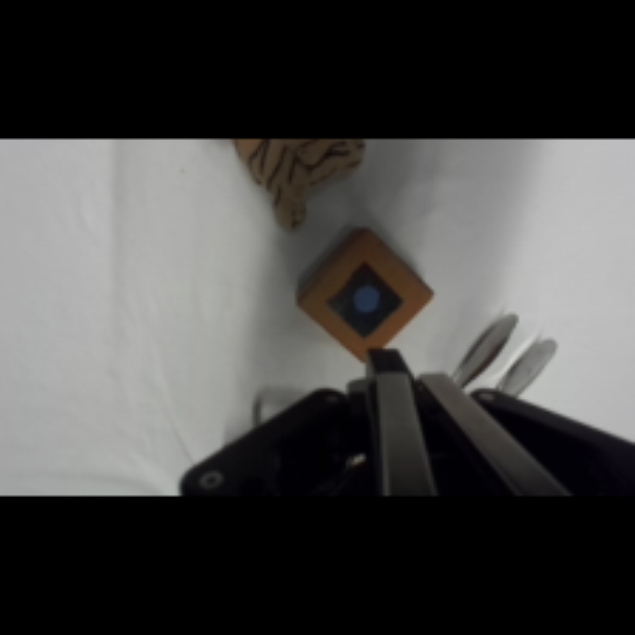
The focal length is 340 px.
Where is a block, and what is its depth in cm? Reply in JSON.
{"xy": [364, 293], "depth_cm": 30.4}
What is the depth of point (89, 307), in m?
0.327
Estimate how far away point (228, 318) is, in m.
0.341
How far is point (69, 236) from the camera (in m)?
0.310
